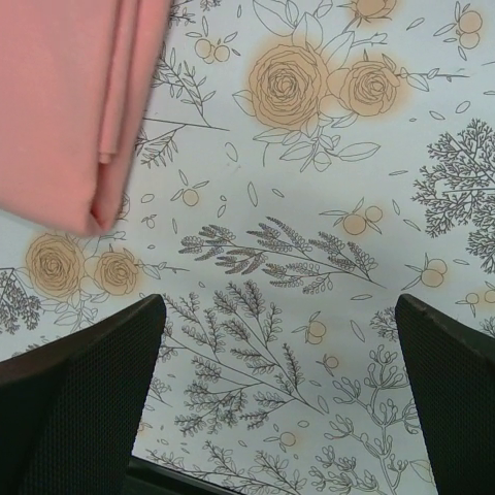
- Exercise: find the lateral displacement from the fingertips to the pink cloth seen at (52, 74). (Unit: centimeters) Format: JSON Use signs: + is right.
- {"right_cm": -11.3}
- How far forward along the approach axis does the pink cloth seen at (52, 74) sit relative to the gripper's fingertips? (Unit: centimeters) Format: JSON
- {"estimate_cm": 11.1}
